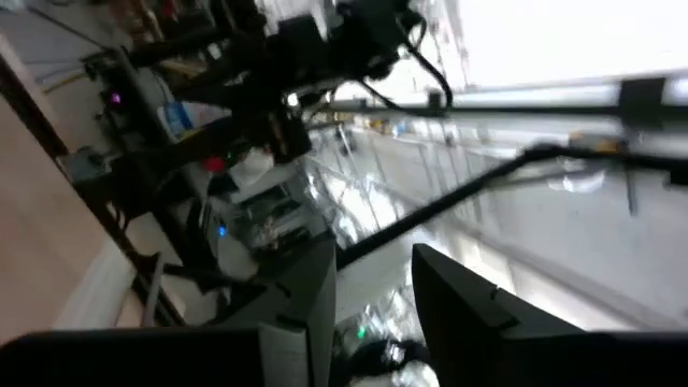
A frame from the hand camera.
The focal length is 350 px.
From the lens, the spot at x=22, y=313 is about 8.5 in away.
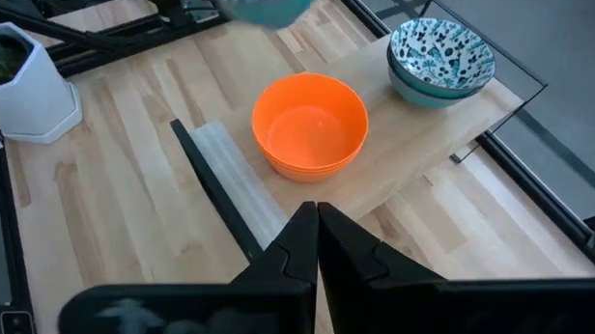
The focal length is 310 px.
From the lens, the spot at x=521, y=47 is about 74.6 in away.
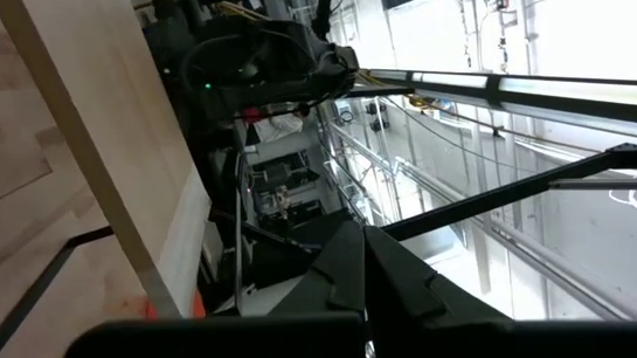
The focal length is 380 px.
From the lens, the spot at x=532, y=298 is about 128.8 in away.
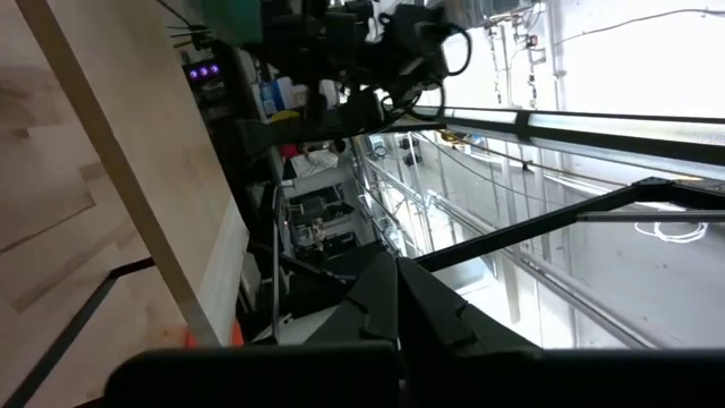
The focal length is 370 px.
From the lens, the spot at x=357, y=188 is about 167.4 in away.
